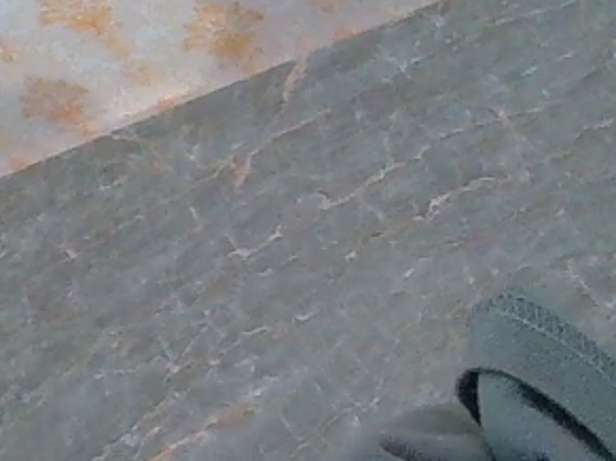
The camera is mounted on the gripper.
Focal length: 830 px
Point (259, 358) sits 45.1 cm from the camera.
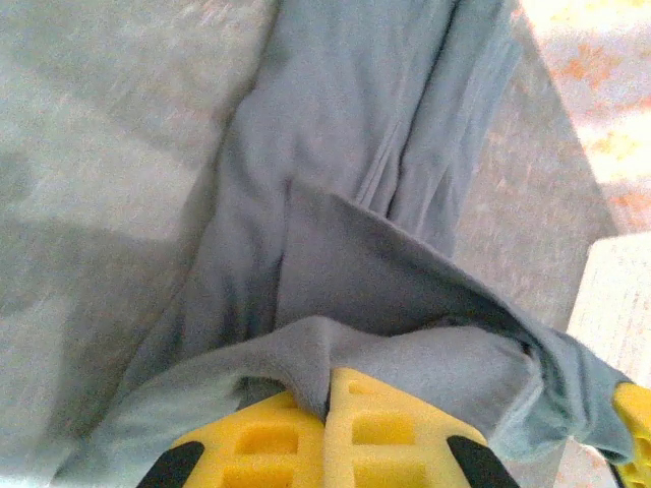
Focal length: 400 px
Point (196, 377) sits 13.0 cm from the camera.
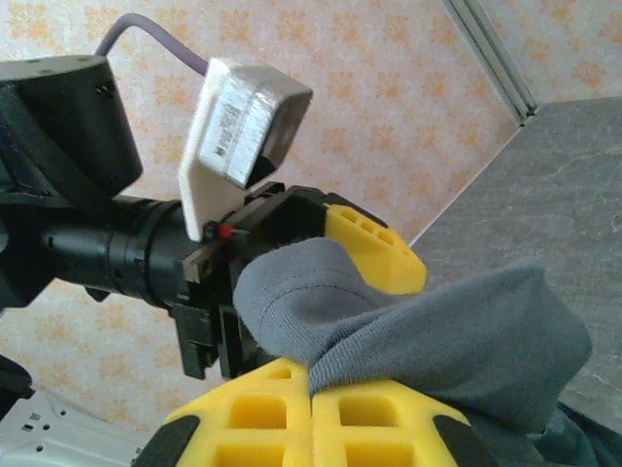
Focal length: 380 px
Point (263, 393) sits 7.2 cm from the camera.
